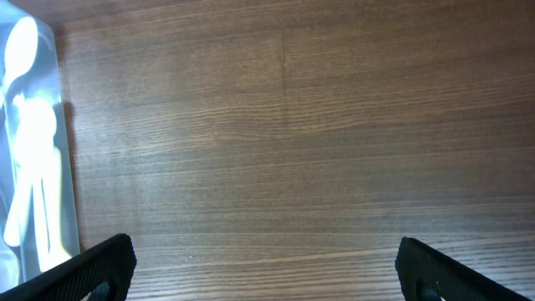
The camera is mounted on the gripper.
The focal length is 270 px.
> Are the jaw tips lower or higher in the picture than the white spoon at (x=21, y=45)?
Lower
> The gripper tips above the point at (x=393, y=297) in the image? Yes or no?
Yes
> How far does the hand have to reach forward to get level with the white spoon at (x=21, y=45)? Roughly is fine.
22 centimetres
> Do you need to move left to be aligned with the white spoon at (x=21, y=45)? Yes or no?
Yes
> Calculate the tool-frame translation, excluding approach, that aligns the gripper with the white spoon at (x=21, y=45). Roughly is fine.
Left by 25 centimetres, up by 5 centimetres
